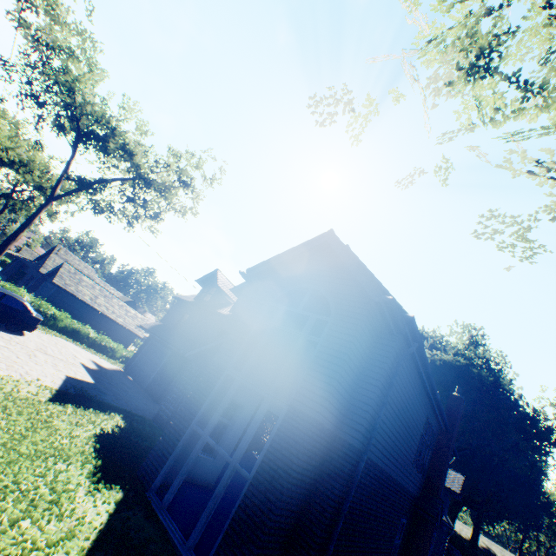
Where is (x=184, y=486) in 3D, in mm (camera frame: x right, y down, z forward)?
(-2924, 6541, 8703)

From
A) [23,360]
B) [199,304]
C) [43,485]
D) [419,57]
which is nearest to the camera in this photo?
[419,57]

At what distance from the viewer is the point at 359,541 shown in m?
7.54

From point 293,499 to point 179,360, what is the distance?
15.3m

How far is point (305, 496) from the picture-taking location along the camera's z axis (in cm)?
621

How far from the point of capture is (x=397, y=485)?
9.57 meters

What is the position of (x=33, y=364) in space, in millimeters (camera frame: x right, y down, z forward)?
(-10281, 3634, 11688)

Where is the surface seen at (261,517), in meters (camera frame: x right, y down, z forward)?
(-0.34, 4.74, 5.50)

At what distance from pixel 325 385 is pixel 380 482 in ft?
14.3

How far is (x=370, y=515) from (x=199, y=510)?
16.0 ft

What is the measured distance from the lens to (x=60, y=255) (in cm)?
3822

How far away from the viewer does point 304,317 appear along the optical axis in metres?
11.0

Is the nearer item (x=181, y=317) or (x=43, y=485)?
(x=43, y=485)

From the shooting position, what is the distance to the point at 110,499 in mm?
6297

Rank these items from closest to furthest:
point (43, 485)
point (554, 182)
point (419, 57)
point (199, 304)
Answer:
point (554, 182) → point (419, 57) → point (43, 485) → point (199, 304)

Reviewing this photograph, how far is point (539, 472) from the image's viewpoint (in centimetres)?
4522

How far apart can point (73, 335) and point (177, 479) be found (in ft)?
84.7

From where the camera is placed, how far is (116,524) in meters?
5.72

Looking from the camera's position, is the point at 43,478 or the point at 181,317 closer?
the point at 43,478

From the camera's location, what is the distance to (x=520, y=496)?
1703 inches

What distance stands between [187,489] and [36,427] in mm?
4679

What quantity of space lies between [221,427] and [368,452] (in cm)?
650

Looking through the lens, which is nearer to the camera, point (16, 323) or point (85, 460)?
point (85, 460)
